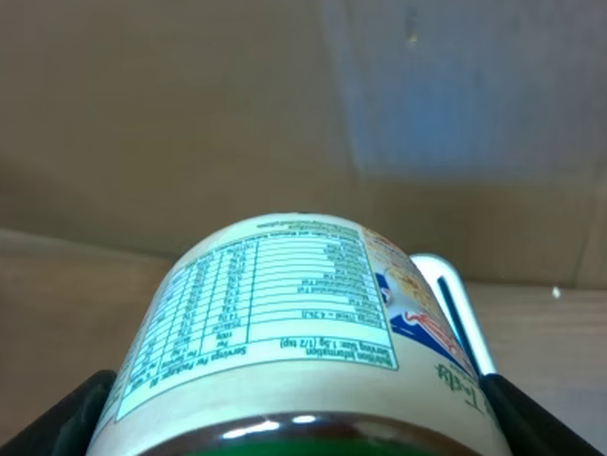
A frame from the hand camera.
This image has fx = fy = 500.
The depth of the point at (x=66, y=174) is 17.1 inches.
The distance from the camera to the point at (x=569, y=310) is 14.1 inches.
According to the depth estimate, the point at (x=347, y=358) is 2.8 inches from the camera.
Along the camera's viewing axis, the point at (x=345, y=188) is 13.7 inches out.
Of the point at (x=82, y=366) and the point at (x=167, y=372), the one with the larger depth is the point at (x=82, y=366).
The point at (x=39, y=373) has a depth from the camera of 18.1 inches.
